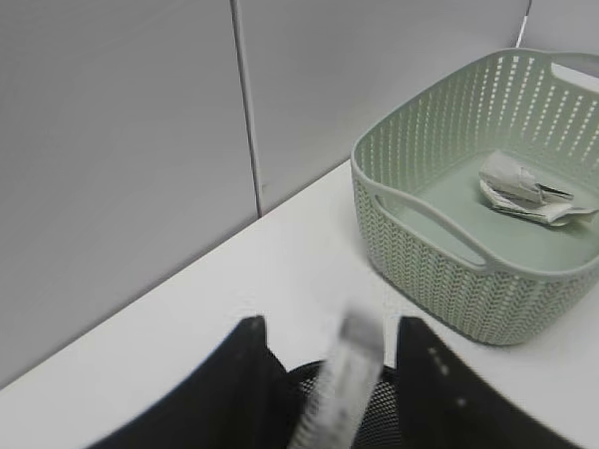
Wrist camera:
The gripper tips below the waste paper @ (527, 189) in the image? yes
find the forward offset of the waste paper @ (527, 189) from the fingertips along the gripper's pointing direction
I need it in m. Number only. 0.238
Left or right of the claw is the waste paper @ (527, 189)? right
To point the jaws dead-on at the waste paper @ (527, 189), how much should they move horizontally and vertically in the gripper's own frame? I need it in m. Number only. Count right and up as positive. (0.145, -0.030)
